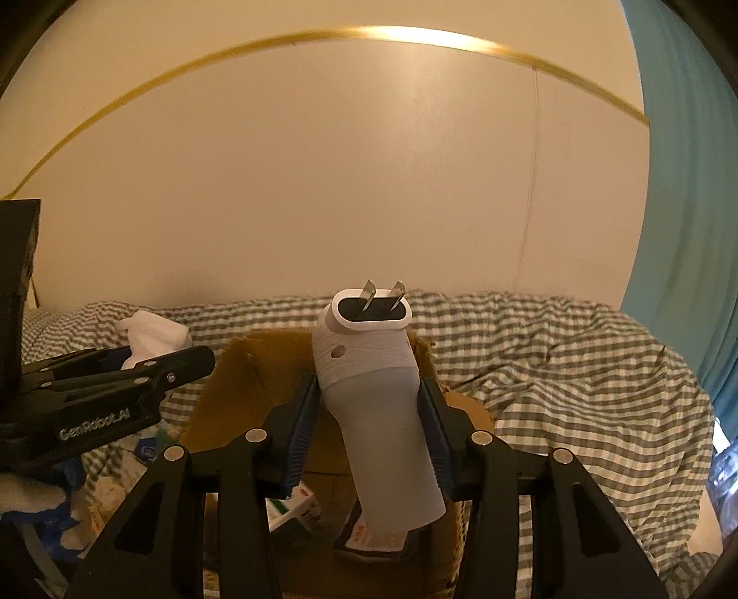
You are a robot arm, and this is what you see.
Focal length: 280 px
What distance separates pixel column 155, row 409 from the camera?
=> Depth: 8.7 cm.
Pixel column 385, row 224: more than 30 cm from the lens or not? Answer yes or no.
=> yes
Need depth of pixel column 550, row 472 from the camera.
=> Its depth is about 5.8 cm.
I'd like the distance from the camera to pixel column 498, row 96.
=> 32.2 cm or so.
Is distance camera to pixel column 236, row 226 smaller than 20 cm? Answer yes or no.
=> no
